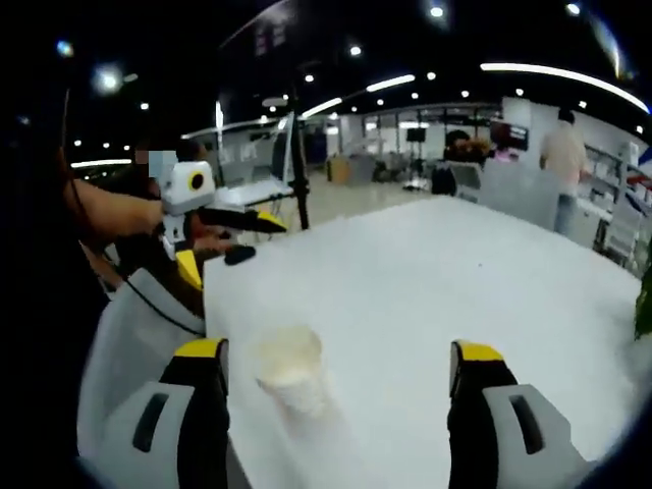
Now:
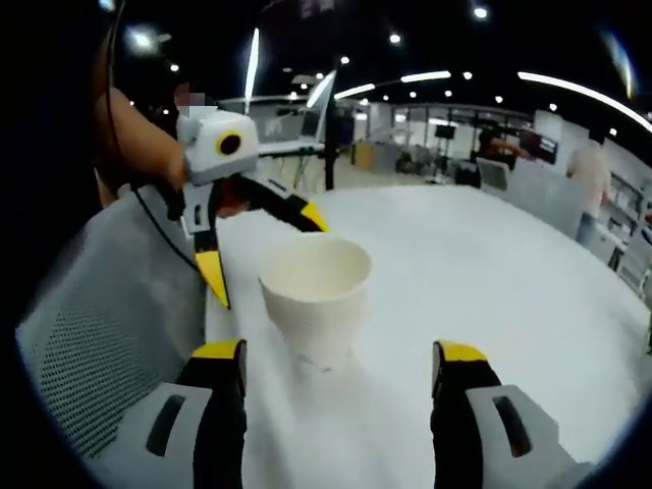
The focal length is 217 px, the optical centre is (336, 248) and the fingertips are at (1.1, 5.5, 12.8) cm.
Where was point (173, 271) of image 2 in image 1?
[171, 330]
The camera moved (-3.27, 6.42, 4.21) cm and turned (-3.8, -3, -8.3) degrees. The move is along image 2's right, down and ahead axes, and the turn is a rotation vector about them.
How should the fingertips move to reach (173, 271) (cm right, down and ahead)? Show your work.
Same point in image 1: (171, 330)
Lens distortion: too large to triangulate
Depth ≈ 23.0 cm
Right of the camera ≈ -21.9 cm
Down from the camera ≈ 3.2 cm
From the fingertips = (right, down, depth) − fingertips = (-21.9, 3.2, 23.0) − (1.1, 5.5, 12.8) = (-23.0, -2.3, 10.2) cm
Would closing now pinch that exact spot? no
